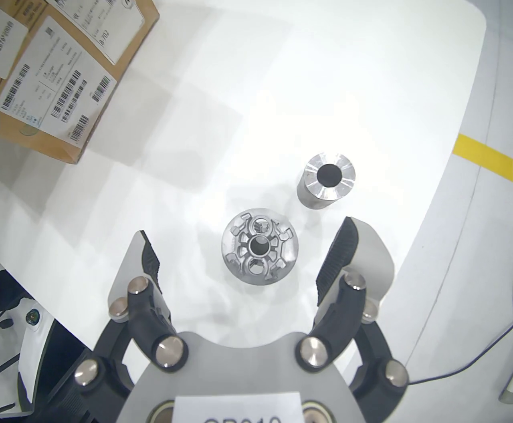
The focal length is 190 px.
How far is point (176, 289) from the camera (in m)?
0.20
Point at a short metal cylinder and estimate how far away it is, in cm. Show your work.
Pixel: (329, 180)
Endpoints: (311, 158), (336, 200)
Apparent size = √((336 − 311)² + (200 − 158)²) = 49 px
True size ≈ 3.7 cm
Depth = focal length × true size / apparent size = 190 × 3.7 / 49 = 14.3 cm
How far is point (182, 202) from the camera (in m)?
0.21
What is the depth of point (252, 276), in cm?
14.1
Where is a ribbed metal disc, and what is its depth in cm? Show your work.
Pixel: (259, 250)
Endpoints: (221, 246), (298, 246)
Apparent size = 298 − 221 = 77 px
True size ≈ 5.8 cm
Depth = focal length × true size / apparent size = 190 × 5.8 / 77 = 14.3 cm
